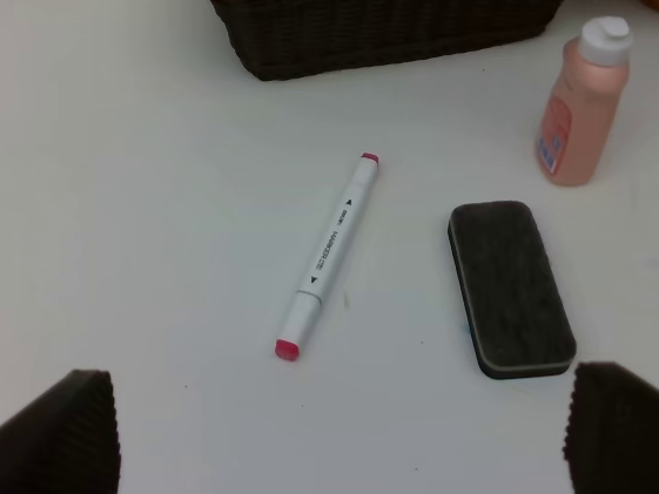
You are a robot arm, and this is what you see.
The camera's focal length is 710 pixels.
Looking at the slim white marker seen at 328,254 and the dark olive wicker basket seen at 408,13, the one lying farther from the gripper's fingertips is the dark olive wicker basket.
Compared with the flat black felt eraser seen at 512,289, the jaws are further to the left in the image.
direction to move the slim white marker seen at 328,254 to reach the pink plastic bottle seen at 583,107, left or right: right
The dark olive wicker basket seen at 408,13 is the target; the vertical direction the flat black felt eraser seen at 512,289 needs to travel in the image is up.
